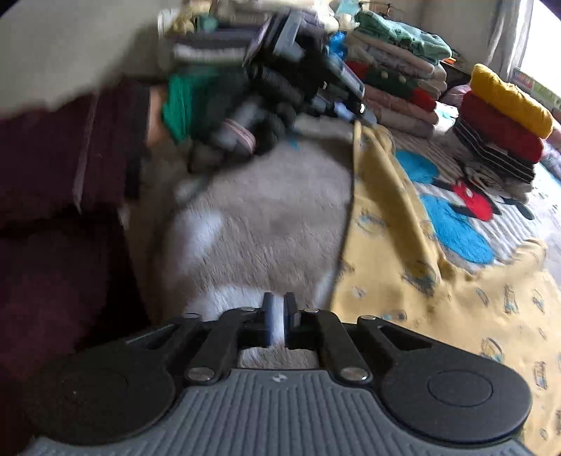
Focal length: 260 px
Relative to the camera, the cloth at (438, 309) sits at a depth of 6.7 inches.
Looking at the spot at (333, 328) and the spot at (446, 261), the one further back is the spot at (446, 261).
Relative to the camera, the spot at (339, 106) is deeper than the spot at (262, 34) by 3.4 inches.
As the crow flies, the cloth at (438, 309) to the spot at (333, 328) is 5.5 inches.
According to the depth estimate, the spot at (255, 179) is 10.2 inches from the camera.
